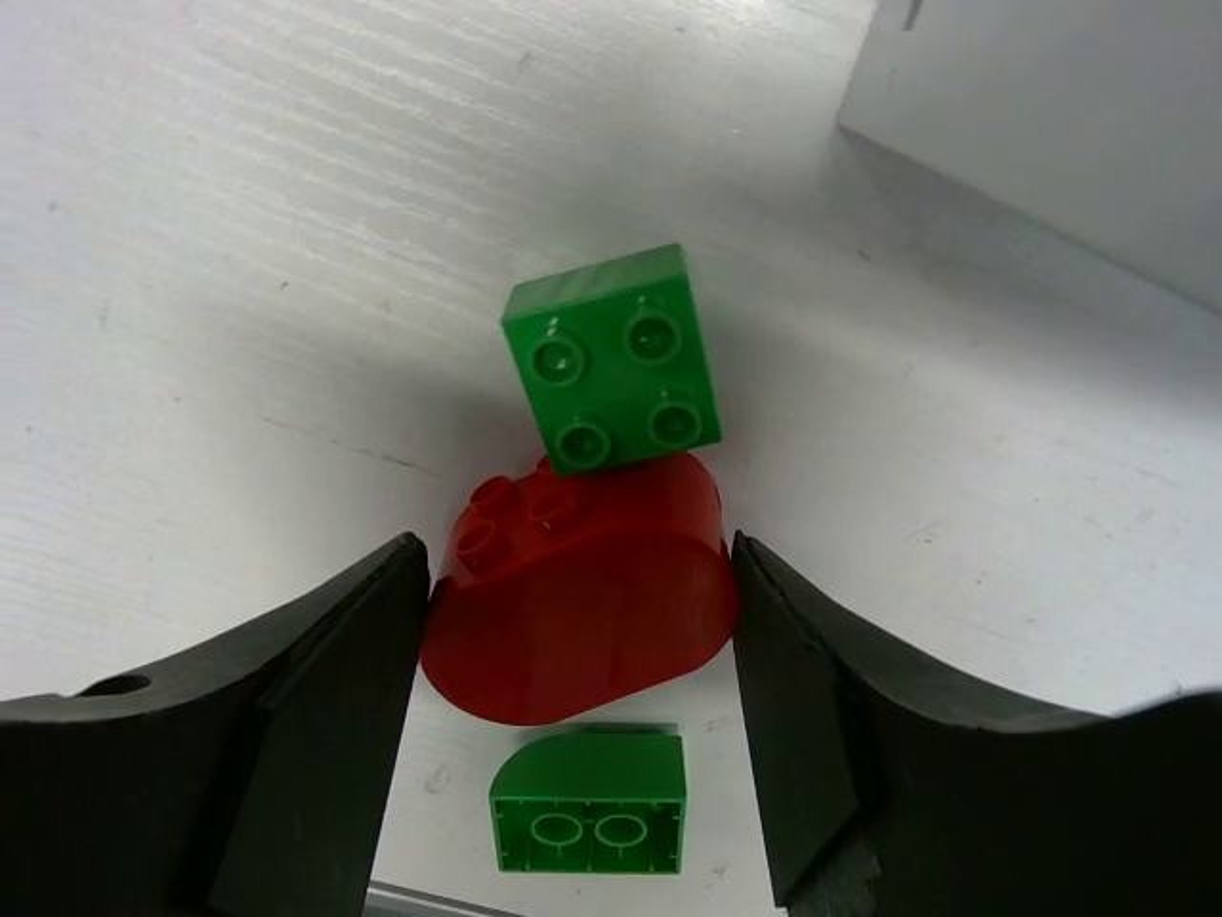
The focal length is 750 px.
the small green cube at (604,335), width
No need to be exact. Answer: roughly 3 cm
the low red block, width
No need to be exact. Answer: roughly 5 cm
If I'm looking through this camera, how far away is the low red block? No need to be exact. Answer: roughly 13 cm
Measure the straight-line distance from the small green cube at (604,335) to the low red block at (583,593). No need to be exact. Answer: roughly 5 cm
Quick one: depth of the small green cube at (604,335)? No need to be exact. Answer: roughly 12 cm
